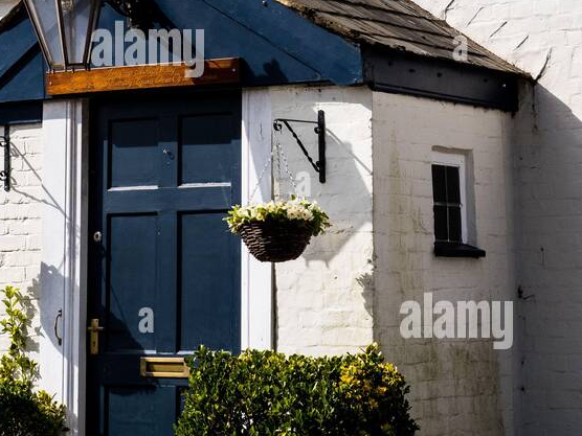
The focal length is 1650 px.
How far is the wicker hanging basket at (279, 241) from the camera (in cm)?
821.9
